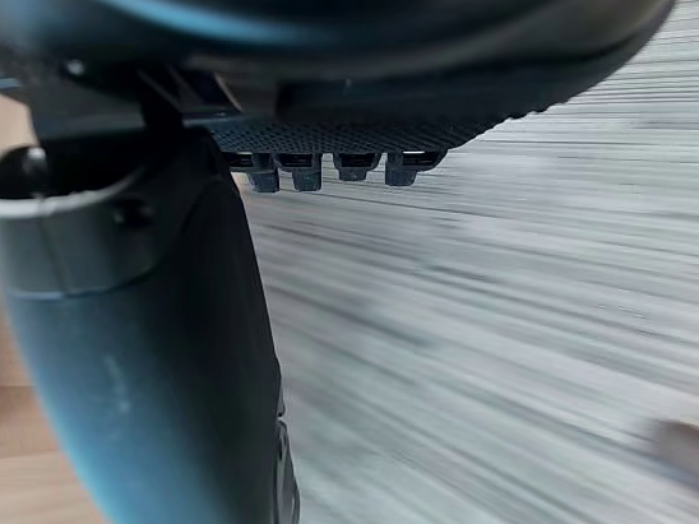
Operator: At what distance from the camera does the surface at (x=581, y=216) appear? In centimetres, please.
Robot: 54.8
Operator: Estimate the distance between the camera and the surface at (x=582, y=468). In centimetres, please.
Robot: 47.6
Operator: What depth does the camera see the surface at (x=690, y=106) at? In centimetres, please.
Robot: 50.9
